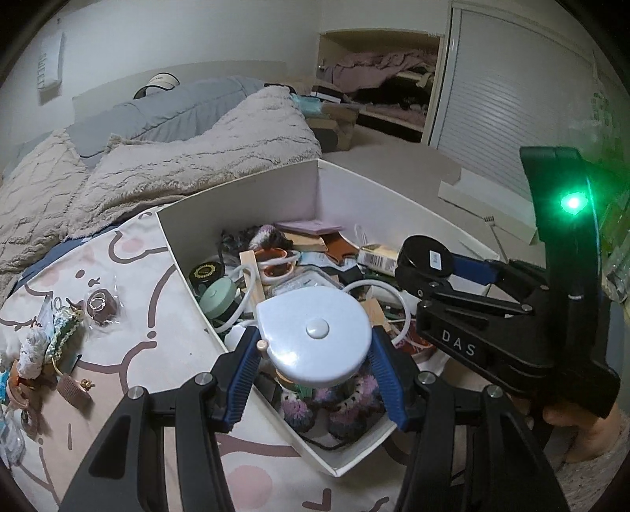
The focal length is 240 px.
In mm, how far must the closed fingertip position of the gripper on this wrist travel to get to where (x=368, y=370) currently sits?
120

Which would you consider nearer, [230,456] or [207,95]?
[230,456]

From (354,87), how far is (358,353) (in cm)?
138.4

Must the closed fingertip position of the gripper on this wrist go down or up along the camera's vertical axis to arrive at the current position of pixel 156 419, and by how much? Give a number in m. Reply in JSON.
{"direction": "down", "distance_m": 0.017}

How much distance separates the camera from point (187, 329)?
0.254m

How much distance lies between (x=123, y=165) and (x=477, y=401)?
2.369 feet

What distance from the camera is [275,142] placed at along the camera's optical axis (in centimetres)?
45.6

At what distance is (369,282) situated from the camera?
0.262 m

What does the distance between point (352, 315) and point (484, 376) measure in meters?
0.073

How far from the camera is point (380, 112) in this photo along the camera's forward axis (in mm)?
1064

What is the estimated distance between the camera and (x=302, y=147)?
0.463 m

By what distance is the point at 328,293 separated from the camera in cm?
12.1

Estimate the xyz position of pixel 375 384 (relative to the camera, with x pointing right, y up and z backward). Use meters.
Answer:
(0.060, -0.109, -0.209)

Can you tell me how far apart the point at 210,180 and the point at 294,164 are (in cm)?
18.4

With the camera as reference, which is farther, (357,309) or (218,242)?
(218,242)

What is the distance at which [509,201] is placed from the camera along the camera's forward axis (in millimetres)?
602

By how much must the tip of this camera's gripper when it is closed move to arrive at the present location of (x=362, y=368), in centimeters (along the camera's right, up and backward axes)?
(4.9, -6.0, -8.8)

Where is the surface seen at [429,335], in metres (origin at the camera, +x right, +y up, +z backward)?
(0.061, -0.034, -0.112)

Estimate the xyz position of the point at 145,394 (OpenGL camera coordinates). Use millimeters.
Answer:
(-59, -44, -62)

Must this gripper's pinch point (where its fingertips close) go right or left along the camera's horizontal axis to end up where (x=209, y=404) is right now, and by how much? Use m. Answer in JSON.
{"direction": "left", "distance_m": 0.034}

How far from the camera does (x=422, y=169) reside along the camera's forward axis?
750 millimetres

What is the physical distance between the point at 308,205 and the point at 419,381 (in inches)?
14.47

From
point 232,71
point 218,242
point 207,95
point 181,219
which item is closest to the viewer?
point 181,219

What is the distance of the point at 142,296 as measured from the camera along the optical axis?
0.907 feet

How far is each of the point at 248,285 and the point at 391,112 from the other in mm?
1254

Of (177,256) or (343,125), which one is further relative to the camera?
(343,125)

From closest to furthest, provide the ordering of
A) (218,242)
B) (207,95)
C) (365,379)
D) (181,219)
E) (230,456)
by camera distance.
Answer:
1. (230,456)
2. (365,379)
3. (181,219)
4. (218,242)
5. (207,95)
